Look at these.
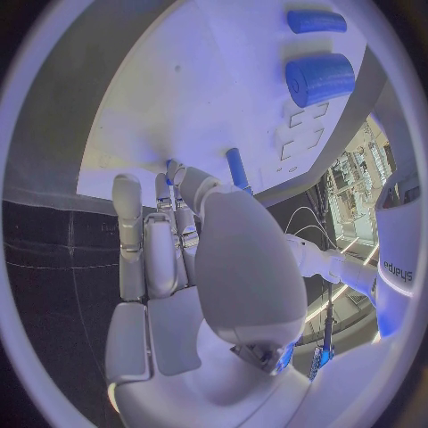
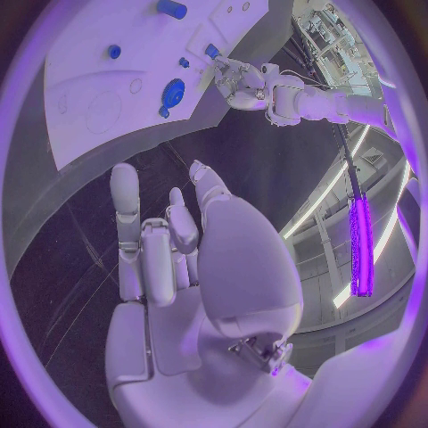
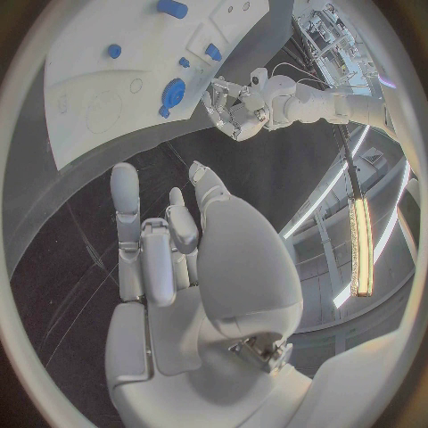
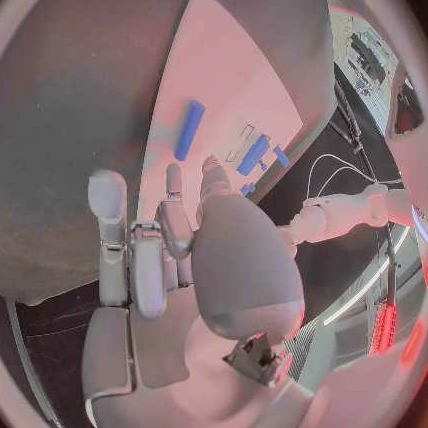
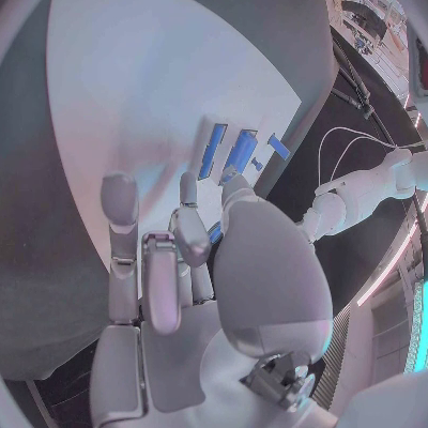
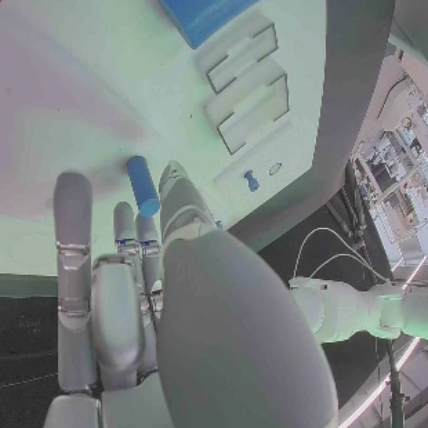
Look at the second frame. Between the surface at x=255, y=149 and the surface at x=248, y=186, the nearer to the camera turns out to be the surface at x=255, y=149.
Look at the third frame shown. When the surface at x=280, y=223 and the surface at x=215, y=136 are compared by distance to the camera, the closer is the surface at x=215, y=136.
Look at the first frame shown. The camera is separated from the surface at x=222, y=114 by 10.1 cm.
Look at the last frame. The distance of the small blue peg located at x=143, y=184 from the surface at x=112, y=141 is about 3.7 cm.
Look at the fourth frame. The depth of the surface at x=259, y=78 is 11.9 cm.
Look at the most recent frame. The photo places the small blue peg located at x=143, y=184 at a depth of 13.2 cm.
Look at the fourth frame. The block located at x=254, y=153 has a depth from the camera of 19.7 cm.
